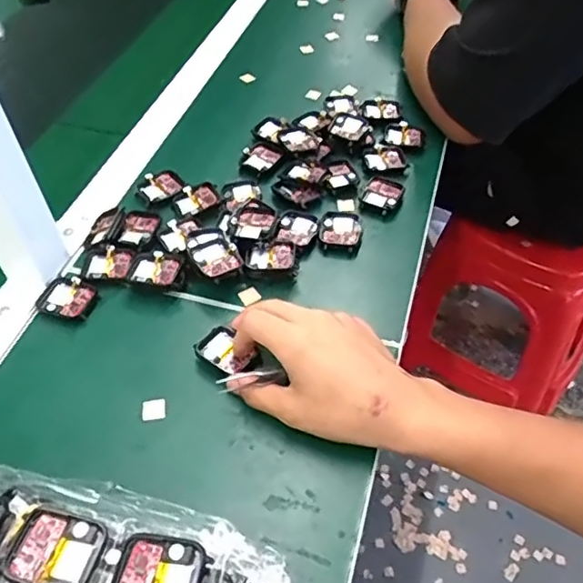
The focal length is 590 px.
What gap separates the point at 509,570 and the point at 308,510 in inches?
32.01

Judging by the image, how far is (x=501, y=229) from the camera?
0.960 m

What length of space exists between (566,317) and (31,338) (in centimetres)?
87.0

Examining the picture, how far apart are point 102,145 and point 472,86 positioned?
0.541 m

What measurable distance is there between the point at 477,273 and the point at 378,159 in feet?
1.586

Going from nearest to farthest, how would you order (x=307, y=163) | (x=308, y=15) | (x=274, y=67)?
1. (x=307, y=163)
2. (x=274, y=67)
3. (x=308, y=15)

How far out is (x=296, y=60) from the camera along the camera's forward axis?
0.751 m

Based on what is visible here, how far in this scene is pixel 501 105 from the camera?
2.878ft

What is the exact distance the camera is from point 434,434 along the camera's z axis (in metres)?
0.377

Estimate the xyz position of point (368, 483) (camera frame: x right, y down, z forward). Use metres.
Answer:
(0.052, 0.129, 0.392)

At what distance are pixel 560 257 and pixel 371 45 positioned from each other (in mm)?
458

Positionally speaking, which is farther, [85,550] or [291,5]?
[291,5]

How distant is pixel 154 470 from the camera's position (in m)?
0.401

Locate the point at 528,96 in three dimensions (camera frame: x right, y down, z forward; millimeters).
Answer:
(335, -275, 822)

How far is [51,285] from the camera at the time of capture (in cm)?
49.8

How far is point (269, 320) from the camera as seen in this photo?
0.407m

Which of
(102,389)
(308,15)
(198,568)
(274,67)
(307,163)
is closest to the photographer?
(198,568)

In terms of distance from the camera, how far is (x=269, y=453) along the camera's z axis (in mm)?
408

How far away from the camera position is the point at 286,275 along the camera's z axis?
0.506m

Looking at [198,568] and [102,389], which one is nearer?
[198,568]

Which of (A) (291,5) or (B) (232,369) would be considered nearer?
(B) (232,369)

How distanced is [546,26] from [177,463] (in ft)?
1.843

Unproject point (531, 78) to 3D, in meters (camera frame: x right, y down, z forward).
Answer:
(0.317, -0.281, 0.767)
